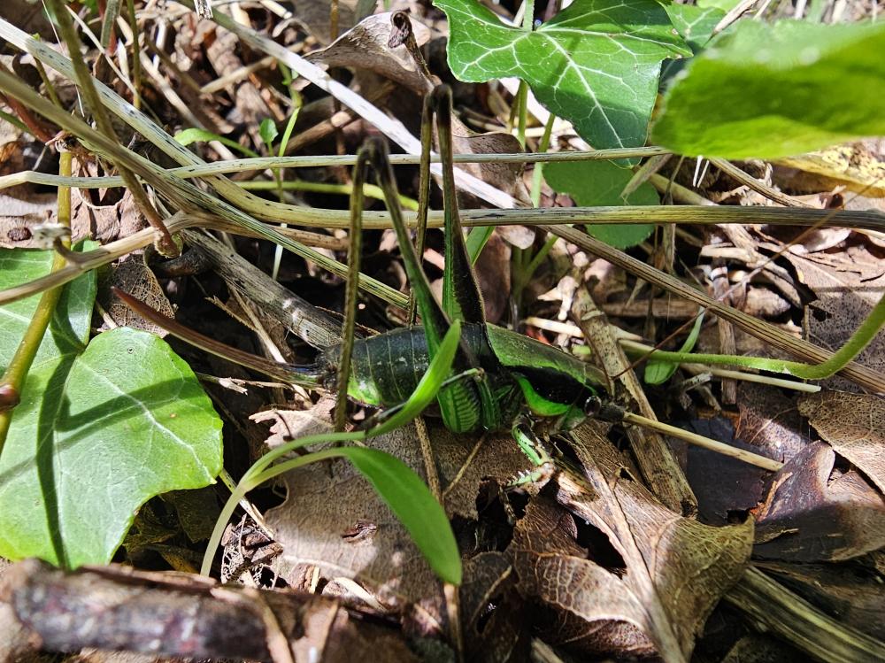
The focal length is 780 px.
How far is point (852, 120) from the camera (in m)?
0.05
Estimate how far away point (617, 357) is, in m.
0.09
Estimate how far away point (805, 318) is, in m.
0.09
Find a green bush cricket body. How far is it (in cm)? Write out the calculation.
Position in the image: (408, 351)
Endpoints: (121, 295), (581, 419)
Size in the image = √((581 − 121)² + (419 − 295)²) = 476 px
True size ≈ 4.4 cm
Distance = focal length × true size ÷ size in the image = 780 × 4.4 ÷ 476 = 7.2 cm
